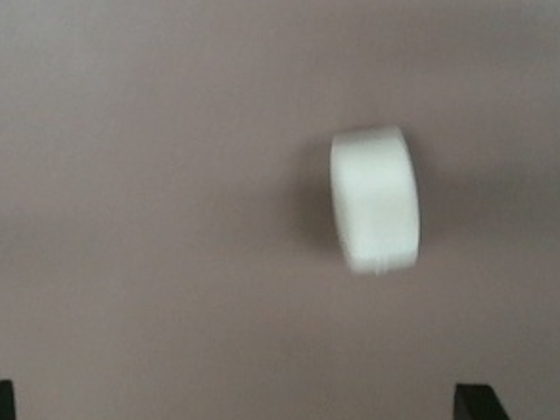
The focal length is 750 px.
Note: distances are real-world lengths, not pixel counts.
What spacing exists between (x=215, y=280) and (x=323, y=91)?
0.11 meters

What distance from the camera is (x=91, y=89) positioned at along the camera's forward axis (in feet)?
1.17

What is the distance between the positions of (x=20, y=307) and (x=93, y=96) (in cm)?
11.6

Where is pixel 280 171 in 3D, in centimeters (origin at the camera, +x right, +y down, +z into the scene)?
(0.0, -1.9, 36.9)

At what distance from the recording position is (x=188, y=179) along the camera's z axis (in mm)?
369

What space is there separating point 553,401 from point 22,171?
301 millimetres

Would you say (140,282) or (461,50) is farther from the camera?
(140,282)

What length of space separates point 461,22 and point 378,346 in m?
0.17

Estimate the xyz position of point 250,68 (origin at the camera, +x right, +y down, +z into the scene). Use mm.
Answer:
(-14, -69, 355)

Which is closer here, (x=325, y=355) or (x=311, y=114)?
(x=311, y=114)

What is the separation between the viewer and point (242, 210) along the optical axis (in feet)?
1.23

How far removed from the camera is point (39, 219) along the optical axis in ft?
1.22

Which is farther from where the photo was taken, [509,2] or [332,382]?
[332,382]

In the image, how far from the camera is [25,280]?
381 millimetres

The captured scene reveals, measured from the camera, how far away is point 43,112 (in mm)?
358

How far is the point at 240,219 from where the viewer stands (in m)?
0.38

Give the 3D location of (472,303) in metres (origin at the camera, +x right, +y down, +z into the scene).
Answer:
(0.100, 0.048, 0.390)

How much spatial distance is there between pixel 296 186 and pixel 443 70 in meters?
0.09

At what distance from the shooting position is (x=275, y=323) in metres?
0.39

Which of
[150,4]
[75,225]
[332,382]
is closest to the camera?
[150,4]

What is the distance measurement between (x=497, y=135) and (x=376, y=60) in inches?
2.81

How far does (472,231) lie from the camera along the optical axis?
380 mm

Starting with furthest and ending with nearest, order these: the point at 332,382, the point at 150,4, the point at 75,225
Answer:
the point at 332,382
the point at 75,225
the point at 150,4
